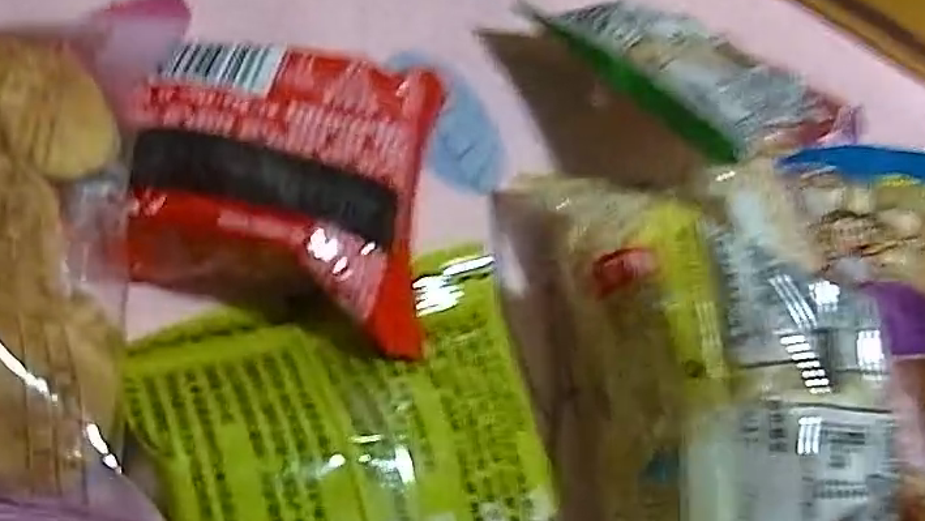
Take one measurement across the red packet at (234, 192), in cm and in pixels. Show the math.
Real size ≈ 5.0 cm
Edge pixels: (131, 183), (412, 208)
Apparent size = √((412 − 131)² + (208 − 183)²) = 282 px
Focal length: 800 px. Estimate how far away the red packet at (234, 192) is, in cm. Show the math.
Distance = focal length × real size / apparent size = 800 × 5.0 / 282 = 14.2 cm
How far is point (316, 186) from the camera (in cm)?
13.7
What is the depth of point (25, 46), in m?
0.123
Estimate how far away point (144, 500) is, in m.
0.119
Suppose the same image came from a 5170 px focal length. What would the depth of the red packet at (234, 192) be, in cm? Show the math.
Distance = focal length × real size / apparent size = 5170 × 5.0 / 282 = 91.7 cm
